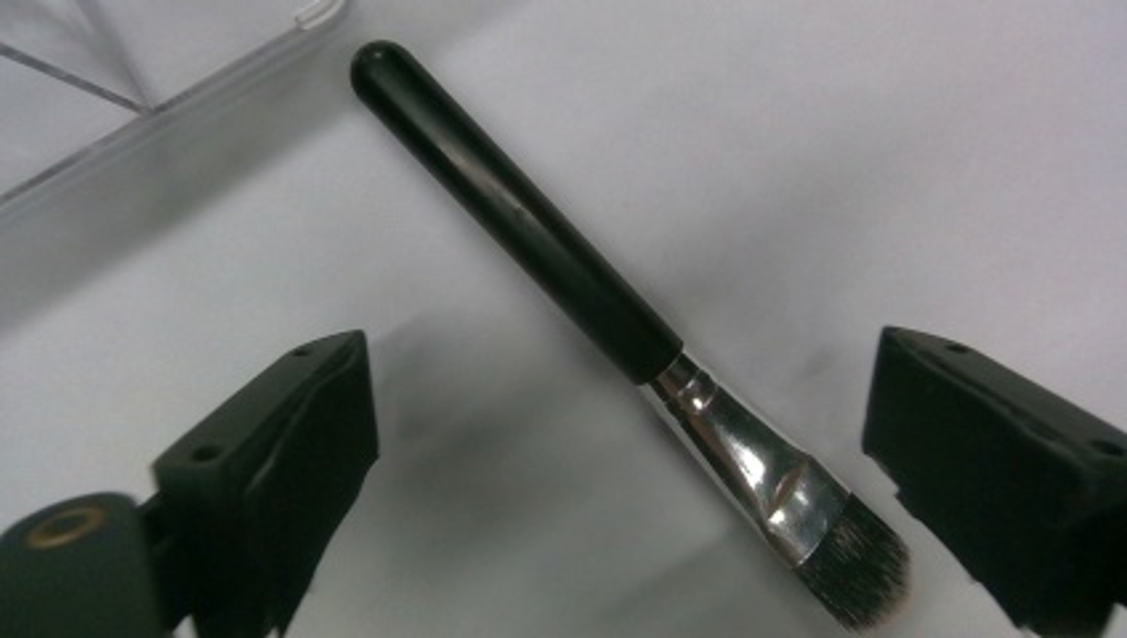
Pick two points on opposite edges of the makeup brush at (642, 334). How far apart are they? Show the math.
Real size ≈ 13.8 cm
Opposite edges: (373, 43), (894, 607)
Apparent size = √((894 - 373)² + (607 - 43)²) = 768 px
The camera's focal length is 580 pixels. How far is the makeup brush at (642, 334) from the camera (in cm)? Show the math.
Depth = focal length · real size / apparent size = 580 · 13.8 / 768 = 10.4 cm
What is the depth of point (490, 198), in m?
0.10
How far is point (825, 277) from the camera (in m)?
0.11
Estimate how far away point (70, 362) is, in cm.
10.5
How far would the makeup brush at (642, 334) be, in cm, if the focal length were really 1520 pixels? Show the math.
Depth = focal length · real size / apparent size = 1520 · 13.8 / 768 = 27.3 cm
